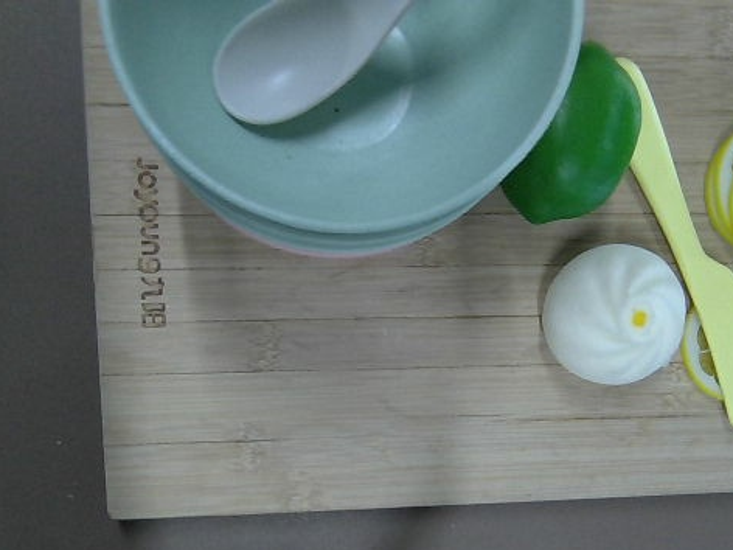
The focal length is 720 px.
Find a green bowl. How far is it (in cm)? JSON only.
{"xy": [342, 93], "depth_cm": 25.2}
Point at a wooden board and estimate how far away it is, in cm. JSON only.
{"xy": [326, 420], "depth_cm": 32.0}
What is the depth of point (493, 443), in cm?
32.8
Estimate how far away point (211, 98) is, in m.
0.238
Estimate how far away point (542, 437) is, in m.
0.330
